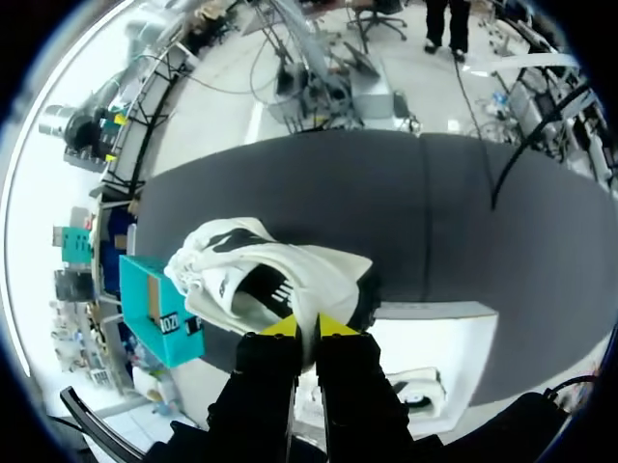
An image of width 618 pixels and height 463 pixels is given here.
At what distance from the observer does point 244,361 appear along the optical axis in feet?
0.230

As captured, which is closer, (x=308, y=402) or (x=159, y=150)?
(x=308, y=402)

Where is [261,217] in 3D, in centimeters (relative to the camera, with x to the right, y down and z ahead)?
(-12.2, -4.8, 50.1)

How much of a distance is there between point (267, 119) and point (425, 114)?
1.245 meters

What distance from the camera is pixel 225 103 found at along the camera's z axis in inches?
68.32

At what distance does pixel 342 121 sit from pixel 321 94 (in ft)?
0.781

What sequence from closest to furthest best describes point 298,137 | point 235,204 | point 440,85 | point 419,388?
1. point 419,388
2. point 298,137
3. point 235,204
4. point 440,85

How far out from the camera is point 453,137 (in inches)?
13.99

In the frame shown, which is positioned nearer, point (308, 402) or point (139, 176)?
point (308, 402)

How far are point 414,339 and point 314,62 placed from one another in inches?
50.77

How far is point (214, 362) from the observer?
522mm

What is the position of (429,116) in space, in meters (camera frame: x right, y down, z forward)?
(0.827, -0.836, 1.054)

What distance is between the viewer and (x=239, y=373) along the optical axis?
64mm

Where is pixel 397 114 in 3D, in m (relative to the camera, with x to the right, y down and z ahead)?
(0.564, -0.790, 1.057)

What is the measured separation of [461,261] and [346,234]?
260 millimetres

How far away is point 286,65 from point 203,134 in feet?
4.076

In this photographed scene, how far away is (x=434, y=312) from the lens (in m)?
0.298

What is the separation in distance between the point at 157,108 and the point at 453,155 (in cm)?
406.1

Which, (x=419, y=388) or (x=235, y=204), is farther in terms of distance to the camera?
(x=235, y=204)

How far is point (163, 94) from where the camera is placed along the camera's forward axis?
2246 millimetres

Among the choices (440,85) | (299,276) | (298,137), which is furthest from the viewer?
(440,85)

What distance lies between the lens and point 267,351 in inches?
2.99

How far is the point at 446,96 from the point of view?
1.002 metres
